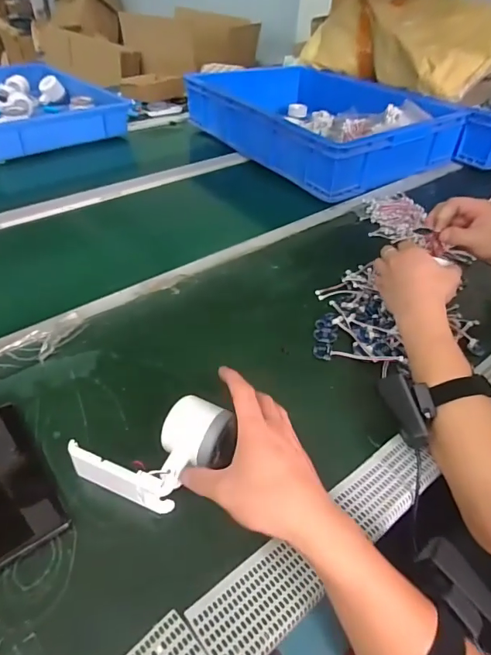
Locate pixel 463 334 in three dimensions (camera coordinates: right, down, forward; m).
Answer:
(0.295, 0.010, 0.591)

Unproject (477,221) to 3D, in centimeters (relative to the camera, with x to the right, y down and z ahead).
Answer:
(30.4, -13.8, 57.2)

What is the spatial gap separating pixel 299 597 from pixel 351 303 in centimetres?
39.1

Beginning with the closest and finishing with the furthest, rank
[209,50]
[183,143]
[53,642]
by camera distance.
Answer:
[53,642] → [183,143] → [209,50]

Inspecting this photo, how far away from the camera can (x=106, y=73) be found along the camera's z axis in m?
2.352

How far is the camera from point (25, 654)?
0.306 meters

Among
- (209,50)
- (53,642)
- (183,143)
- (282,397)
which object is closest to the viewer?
(53,642)

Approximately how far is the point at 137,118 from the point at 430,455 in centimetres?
120.0

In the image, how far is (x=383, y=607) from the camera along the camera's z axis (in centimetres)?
28.6

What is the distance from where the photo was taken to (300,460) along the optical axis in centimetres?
34.5

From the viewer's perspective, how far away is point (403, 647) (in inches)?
10.94

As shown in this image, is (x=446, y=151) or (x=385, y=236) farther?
(x=446, y=151)

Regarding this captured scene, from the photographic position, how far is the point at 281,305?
2.022 ft

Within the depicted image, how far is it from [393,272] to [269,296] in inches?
6.89

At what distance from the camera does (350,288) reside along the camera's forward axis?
2.151 ft

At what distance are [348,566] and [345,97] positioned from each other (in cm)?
128.0

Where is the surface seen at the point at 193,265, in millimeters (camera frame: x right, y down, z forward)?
(-80, -95, 675)

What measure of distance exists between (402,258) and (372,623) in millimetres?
392

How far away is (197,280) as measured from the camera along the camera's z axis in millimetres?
635

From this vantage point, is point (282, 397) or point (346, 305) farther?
point (346, 305)

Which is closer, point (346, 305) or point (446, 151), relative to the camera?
point (346, 305)

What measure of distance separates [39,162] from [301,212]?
0.645 metres

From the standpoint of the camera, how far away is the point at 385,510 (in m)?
0.401
